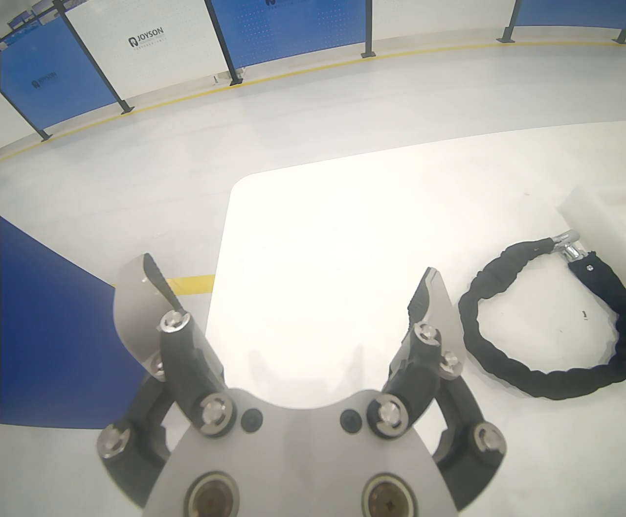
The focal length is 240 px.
Query: camera to the lock located at (473, 318) distance pls
Result: 0.27 metres.
Query: Looking at this photo, what's the depth of the worktop located at (342, 220)?
Result: 0.40 metres.
Query: Pixel (405, 262) is how far from the camera?
Result: 0.34 metres.
Query: How much is the distance from the worktop located at (342, 220) to the lock located at (473, 318)?
Result: 0.23 metres.
